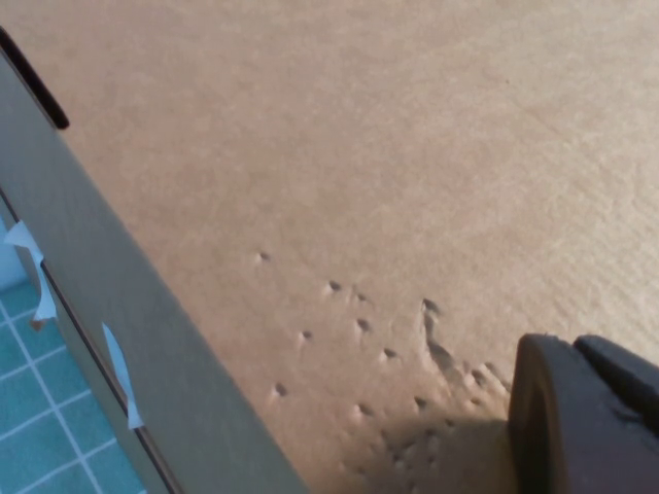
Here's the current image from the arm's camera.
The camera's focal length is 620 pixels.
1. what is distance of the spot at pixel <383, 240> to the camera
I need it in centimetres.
~14.2 cm
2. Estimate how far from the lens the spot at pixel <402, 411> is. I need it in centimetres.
~11.8 cm
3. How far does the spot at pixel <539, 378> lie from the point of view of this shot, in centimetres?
~10.2 cm
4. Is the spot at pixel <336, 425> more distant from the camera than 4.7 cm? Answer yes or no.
yes
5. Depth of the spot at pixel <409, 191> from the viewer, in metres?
~0.152 m
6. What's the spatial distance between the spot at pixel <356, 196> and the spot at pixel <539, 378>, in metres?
~0.064 m
